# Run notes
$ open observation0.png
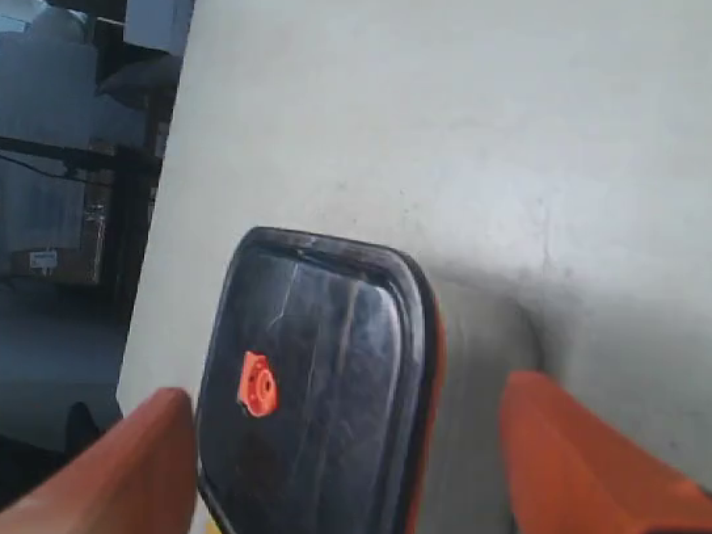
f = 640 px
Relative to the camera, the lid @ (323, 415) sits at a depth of 26.0 cm.
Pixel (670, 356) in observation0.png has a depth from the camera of 21.5 cm.
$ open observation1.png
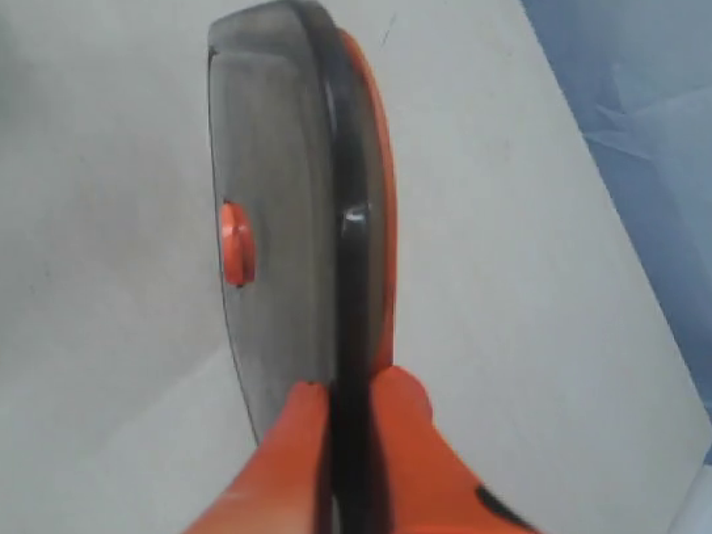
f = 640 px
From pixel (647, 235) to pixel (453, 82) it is 25.6 cm.
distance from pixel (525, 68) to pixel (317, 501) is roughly 48.5 cm
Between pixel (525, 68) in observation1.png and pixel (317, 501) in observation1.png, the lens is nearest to pixel (317, 501) in observation1.png.
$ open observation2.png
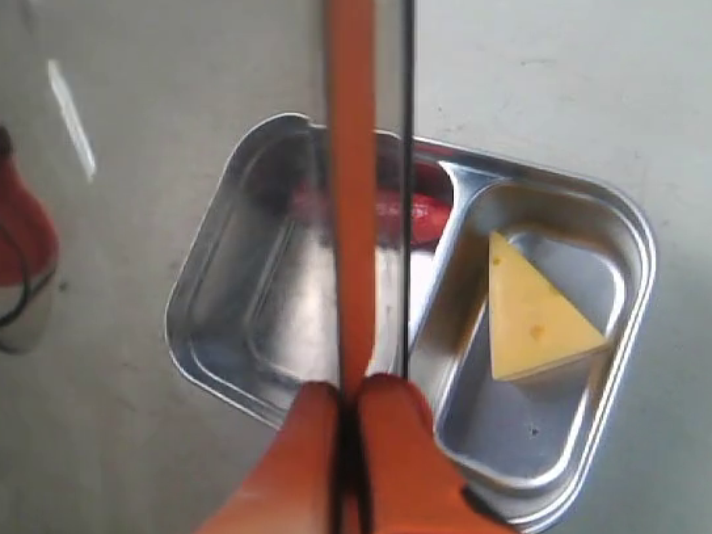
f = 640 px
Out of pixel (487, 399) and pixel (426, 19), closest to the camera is pixel (487, 399).
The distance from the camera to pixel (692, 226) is 30.8 cm.
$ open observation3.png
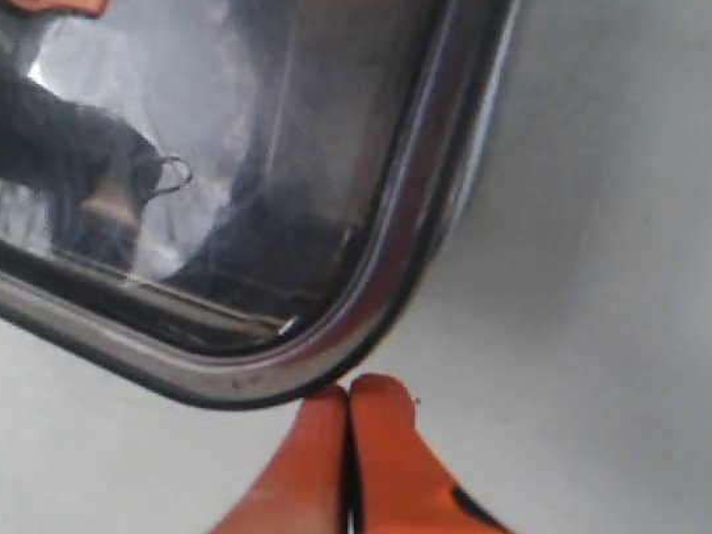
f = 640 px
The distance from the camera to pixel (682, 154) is 15.4 cm.
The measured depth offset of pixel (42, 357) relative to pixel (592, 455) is 8.3 cm.
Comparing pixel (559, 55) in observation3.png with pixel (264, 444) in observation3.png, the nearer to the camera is pixel (559, 55) in observation3.png.
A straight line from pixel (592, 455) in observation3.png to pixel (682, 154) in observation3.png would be 7.8 cm long.
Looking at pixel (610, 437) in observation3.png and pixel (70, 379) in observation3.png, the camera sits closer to pixel (610, 437) in observation3.png.
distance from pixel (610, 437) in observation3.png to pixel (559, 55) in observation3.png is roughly 9.7 cm
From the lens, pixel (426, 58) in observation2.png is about 39.0 cm away.
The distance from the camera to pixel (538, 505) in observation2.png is 29.7 cm.
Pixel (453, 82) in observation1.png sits 46.0 cm from the camera.
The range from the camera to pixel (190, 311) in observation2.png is 35.3 cm.
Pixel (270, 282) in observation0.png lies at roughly 33.2 cm from the camera.
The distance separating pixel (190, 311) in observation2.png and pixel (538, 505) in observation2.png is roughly 20.0 cm.
